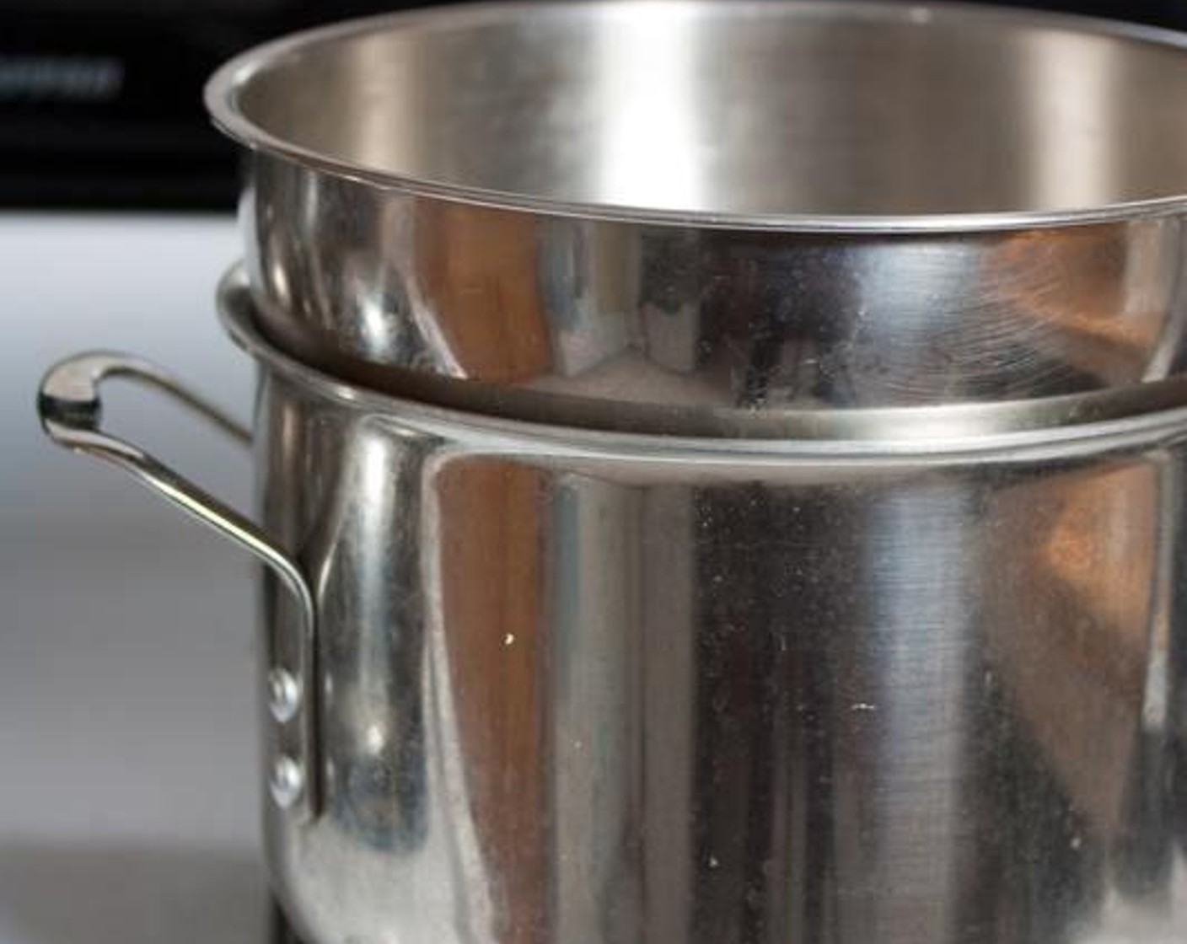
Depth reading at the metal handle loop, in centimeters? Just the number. 72.5
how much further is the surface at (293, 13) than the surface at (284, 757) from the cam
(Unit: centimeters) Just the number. 20.6
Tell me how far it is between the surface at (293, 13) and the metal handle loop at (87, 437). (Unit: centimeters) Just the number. 24.0
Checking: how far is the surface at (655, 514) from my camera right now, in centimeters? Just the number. 65.5
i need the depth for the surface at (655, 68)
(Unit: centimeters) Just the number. 85.2
